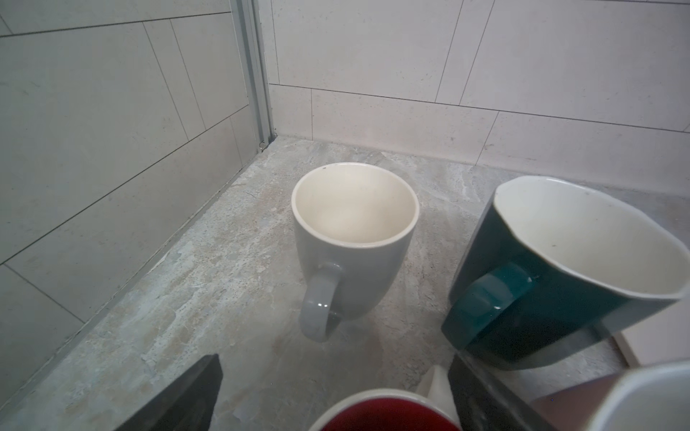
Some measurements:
Straight-line distance, the surface at (x=462, y=83) to the surface at (x=86, y=259): 0.52 m.
Straight-line distance, the surface at (x=215, y=385) to the surface at (x=189, y=118): 0.34 m.
Straight-line distance, the surface at (x=157, y=178) to the surface at (x=435, y=59): 0.41 m.
The depth of the surface at (x=435, y=59) is 0.36 m.
